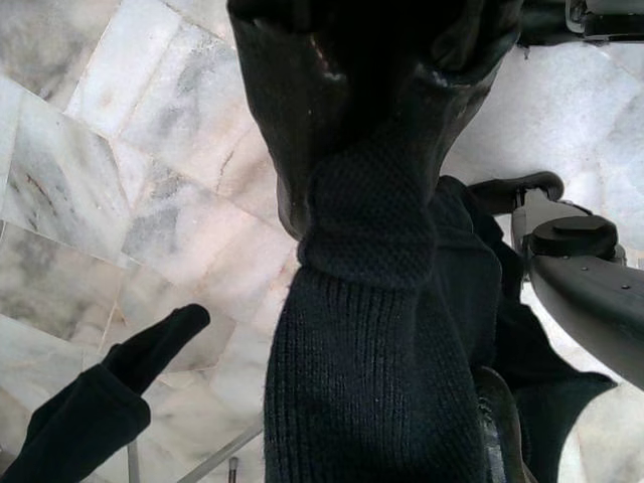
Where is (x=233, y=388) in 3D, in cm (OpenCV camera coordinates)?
(-22.5, 36.2, 102.8)

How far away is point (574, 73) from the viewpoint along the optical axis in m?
0.606

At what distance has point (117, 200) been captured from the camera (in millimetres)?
869

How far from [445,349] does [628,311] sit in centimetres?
26.4

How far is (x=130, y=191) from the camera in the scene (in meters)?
0.854

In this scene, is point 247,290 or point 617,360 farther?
point 247,290

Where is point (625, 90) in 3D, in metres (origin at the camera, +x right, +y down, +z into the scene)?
(0.459, -0.238, 0.602)

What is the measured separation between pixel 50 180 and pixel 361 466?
103.7 centimetres

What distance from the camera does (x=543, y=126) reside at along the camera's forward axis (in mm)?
639

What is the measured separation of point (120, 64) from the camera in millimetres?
761

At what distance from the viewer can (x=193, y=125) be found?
0.775m

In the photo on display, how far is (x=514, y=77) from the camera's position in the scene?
62.2cm

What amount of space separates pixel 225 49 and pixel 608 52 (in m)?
0.612

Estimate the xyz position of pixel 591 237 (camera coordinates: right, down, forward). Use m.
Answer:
(0.239, -0.009, 0.353)

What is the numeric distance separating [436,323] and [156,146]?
0.842 meters

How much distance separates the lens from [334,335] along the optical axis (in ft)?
0.213

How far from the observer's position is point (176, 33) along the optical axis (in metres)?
0.720

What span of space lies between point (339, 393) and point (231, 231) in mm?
806

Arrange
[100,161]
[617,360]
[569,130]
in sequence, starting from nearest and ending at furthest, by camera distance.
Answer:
1. [617,360]
2. [569,130]
3. [100,161]

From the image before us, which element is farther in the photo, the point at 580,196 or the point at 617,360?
the point at 580,196

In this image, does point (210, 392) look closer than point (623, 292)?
No

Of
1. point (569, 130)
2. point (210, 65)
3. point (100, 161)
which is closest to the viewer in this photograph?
point (569, 130)

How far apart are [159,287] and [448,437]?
0.955 m
